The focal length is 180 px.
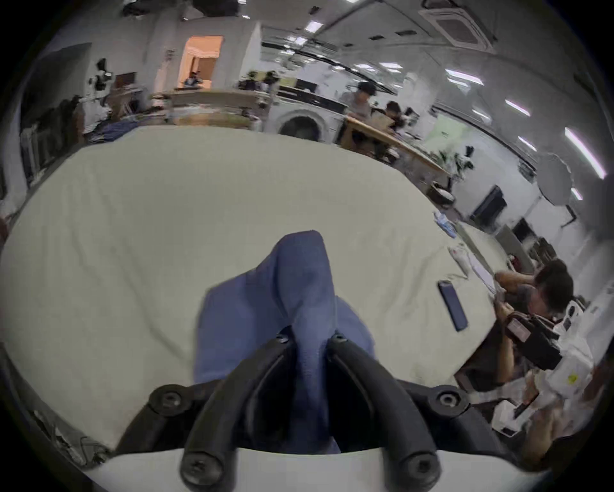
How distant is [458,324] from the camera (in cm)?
32.0

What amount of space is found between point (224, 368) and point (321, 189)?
1.606ft

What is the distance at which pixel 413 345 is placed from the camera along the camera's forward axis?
264mm

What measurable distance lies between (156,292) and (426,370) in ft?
1.481

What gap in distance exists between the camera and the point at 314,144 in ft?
2.933

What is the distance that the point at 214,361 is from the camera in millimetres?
163

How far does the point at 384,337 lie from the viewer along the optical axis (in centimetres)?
26.1

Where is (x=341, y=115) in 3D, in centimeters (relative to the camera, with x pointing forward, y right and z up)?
(121.4, 27.8, 106.0)

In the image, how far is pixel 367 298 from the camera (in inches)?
11.94

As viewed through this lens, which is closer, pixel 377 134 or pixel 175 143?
pixel 175 143

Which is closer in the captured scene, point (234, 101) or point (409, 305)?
point (409, 305)

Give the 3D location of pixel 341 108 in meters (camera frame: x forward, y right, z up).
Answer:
(1.175, 0.275, 1.103)

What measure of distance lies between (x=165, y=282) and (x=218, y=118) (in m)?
1.835

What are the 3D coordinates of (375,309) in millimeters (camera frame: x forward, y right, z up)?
(293, 119, -110)

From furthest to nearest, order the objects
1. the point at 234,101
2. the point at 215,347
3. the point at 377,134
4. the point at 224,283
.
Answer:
the point at 377,134
the point at 234,101
the point at 224,283
the point at 215,347

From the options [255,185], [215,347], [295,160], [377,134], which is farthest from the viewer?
[377,134]

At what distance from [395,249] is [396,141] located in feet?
5.159

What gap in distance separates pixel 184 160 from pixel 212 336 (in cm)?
49.7

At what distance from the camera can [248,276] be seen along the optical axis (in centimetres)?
24.6

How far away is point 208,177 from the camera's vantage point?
394 mm

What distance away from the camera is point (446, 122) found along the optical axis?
3260 millimetres

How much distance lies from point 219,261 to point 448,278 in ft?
1.970
